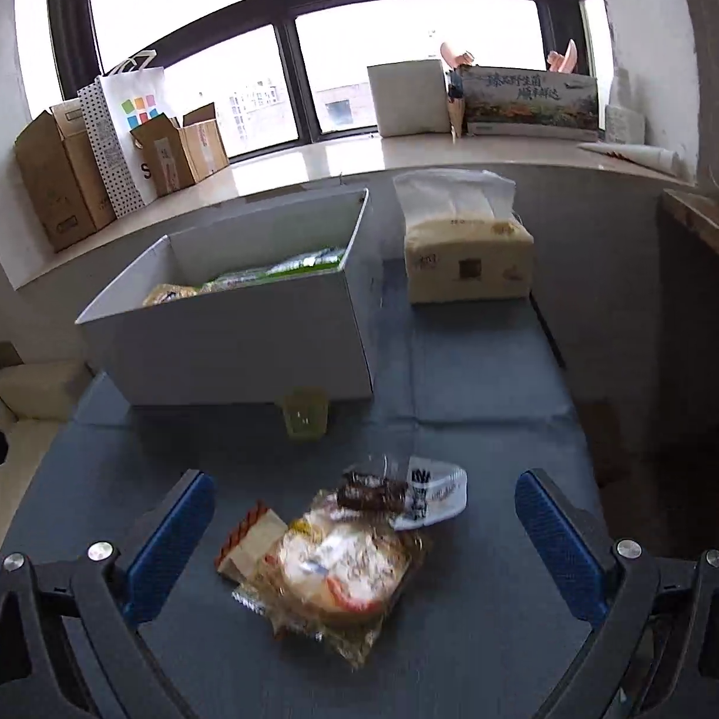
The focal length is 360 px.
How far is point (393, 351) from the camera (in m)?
0.342
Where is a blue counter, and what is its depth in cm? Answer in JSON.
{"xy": [486, 386], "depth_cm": 28.8}
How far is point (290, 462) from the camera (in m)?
0.268
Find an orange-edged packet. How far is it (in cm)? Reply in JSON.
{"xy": [245, 542], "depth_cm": 20.8}
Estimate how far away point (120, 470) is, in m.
0.287
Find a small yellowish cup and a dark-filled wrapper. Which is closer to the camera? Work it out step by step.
Small yellowish cup: at (304, 413), depth ≈ 27.6 cm
Dark-filled wrapper: at (399, 490), depth ≈ 21.3 cm
Compare the depths: 21.3 < 27.6
Closer to the camera: dark-filled wrapper
